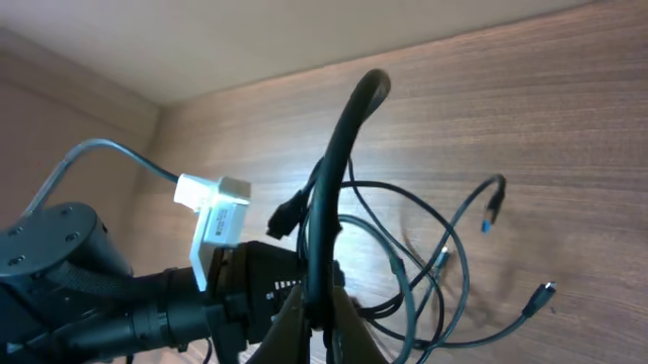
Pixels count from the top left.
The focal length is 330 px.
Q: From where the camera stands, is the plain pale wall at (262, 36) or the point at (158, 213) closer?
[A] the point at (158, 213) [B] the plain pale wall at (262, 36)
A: B
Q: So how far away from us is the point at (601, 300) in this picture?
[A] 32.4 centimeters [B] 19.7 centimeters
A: A
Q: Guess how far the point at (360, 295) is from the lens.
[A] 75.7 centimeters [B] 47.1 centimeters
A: B
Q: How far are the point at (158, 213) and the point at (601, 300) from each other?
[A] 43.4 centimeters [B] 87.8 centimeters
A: B
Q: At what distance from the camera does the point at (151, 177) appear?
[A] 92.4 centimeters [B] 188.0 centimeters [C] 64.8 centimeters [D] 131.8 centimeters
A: A
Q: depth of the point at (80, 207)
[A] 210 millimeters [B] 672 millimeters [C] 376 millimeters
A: A
